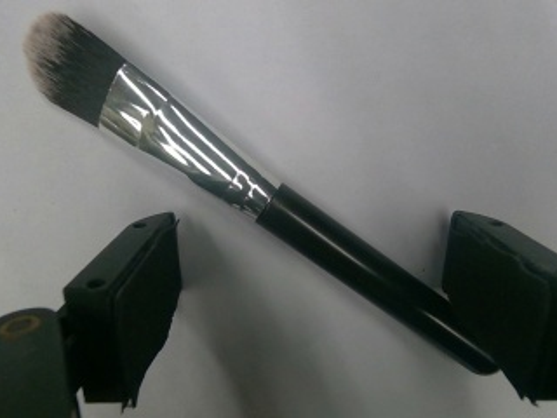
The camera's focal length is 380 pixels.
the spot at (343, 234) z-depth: 9.5 centimetres.
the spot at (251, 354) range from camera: 10.7 centimetres.
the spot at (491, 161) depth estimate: 10.1 centimetres.
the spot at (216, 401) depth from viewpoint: 10.9 centimetres.
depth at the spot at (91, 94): 9.0 centimetres.
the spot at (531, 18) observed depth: 9.7 centimetres.
